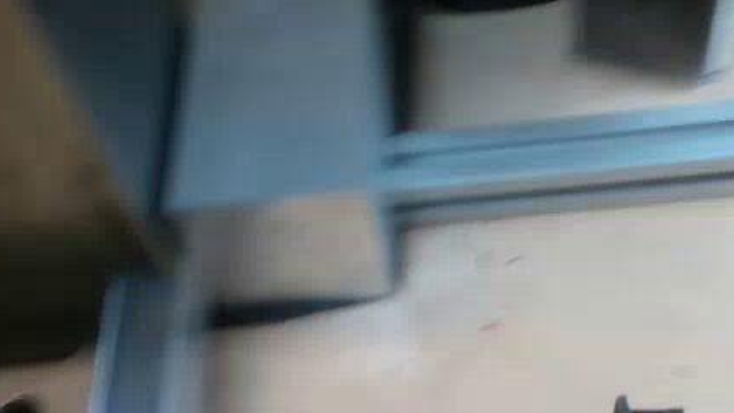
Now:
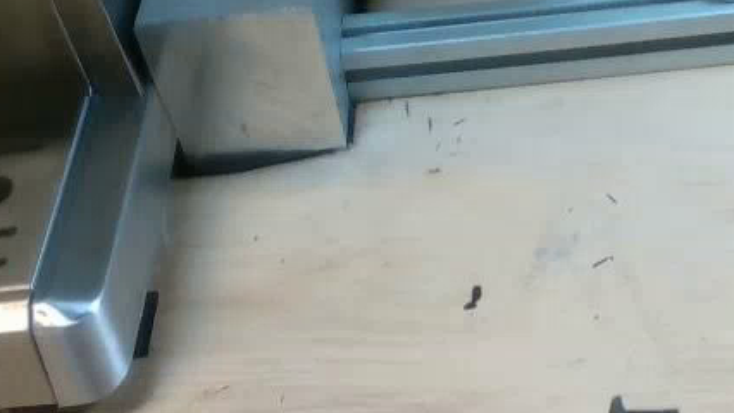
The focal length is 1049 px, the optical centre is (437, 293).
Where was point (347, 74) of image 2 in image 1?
[390, 209]
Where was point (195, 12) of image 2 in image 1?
[225, 194]
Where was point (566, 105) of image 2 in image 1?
[631, 241]
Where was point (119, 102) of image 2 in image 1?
[147, 286]
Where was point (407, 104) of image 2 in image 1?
[458, 231]
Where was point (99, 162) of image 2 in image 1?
[131, 372]
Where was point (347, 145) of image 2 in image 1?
[392, 290]
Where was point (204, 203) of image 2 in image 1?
[243, 363]
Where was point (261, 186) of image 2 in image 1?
[302, 341]
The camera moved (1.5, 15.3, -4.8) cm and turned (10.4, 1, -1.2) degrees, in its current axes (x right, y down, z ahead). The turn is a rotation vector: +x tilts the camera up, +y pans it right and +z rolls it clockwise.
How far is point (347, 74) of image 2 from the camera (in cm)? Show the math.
In image 1: (390, 209)
Lens distortion: small
With the camera's turn undone = (390, 209) rotated by (-10.4, -1, 1.2) degrees = (371, 399)
Parallax in y = 399 - 74 = 325 px
Pixels from centre = 399 - 293 = 106 px
Depth = (focal length * move down - pixels from centre * move ahead) / parallax = (1049 * 15.3 - 106 * (-4.8)) / 325 = (16049.7 - (-508.8)) / 325 = 16558.5 / 325 = 50.9 cm
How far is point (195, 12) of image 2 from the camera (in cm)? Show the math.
In image 1: (225, 194)
Lens distortion: small
With the camera's turn undone = (225, 194) rotated by (-10.4, -1, 1.2) degrees = (206, 380)
Parallax in y = 380 - 12 = 368 px
Pixels from centre = 380 - 293 = 87 px
Depth = (focal length * move down - pixels from centre * move ahead) / parallax = (1049 * 15.3 - 87 * (-4.8)) / 368 = (16049.7 - (-417.6)) / 368 = 16467.3 / 368 = 44.7 cm
